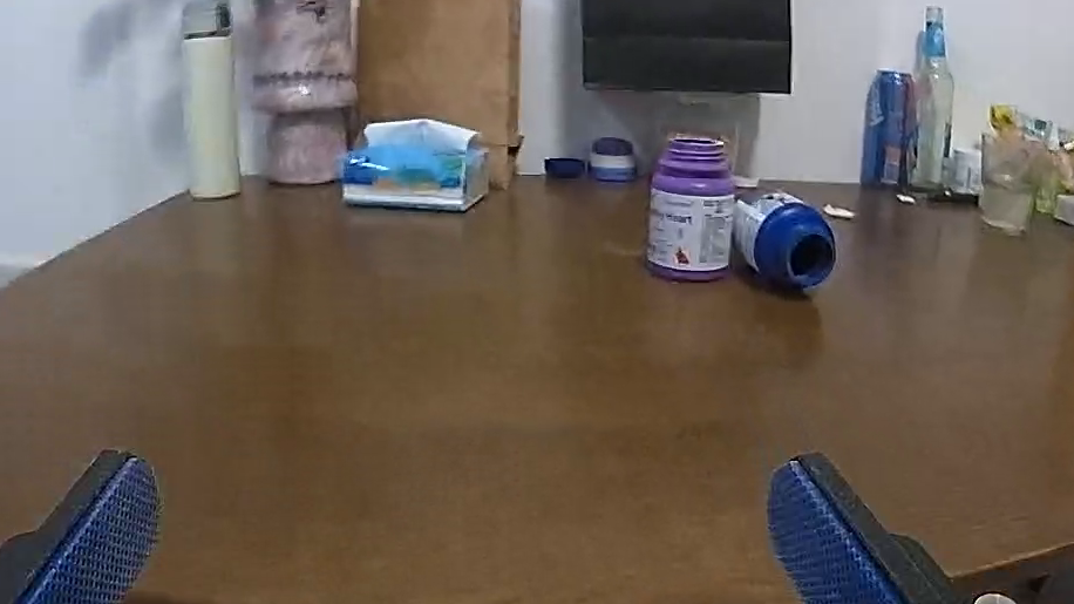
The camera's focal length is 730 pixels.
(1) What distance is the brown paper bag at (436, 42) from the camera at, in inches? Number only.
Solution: 33.8
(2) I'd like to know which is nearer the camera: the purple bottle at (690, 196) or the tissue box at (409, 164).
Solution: purple bottle
